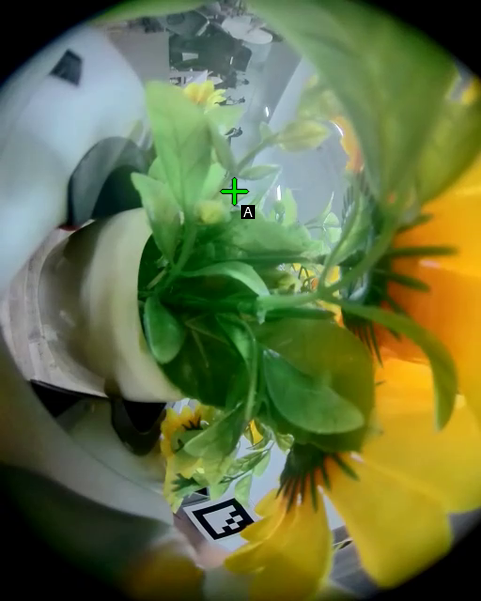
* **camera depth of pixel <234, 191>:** 4.46 metres.
